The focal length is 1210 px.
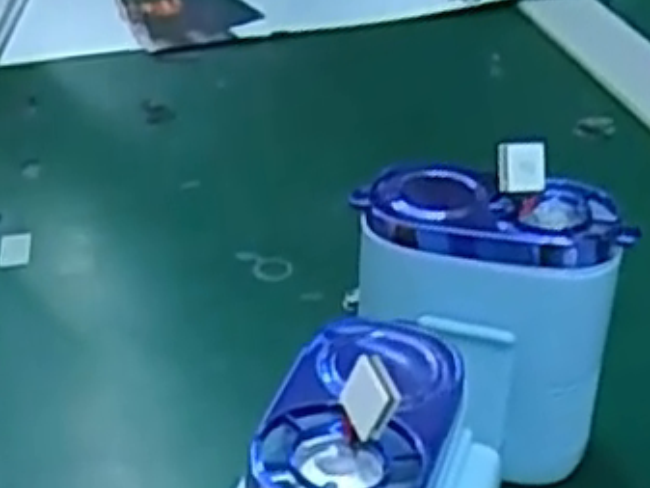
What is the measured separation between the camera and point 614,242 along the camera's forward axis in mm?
312

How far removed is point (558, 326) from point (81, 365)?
159 mm

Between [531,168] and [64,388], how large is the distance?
6.41 inches

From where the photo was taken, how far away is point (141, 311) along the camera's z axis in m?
0.419

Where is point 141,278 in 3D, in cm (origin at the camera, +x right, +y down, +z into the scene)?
(-6.7, 1.3, 43.9)

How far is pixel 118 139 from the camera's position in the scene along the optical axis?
528mm

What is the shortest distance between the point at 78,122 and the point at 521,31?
0.252 metres

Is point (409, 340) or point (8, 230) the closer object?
point (409, 340)

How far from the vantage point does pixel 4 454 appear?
0.355 metres

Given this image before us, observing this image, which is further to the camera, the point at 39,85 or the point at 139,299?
the point at 39,85

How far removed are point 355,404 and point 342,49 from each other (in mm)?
420

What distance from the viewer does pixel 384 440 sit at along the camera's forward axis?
0.808 feet

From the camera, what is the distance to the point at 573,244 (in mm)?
314

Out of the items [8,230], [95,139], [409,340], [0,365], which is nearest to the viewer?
[409,340]

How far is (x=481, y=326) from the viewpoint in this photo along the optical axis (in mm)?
316

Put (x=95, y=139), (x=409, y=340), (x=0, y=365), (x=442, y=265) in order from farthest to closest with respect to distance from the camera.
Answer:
(x=95, y=139) → (x=0, y=365) → (x=442, y=265) → (x=409, y=340)

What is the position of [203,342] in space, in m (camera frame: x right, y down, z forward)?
(-0.040, 0.033, 0.401)

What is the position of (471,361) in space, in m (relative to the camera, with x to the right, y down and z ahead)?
(0.038, 0.031, 0.321)

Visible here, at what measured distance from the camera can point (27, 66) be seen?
588 mm

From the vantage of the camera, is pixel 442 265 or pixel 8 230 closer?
pixel 442 265

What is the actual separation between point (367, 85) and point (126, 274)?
24.4 cm

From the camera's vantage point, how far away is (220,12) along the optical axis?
2.072ft
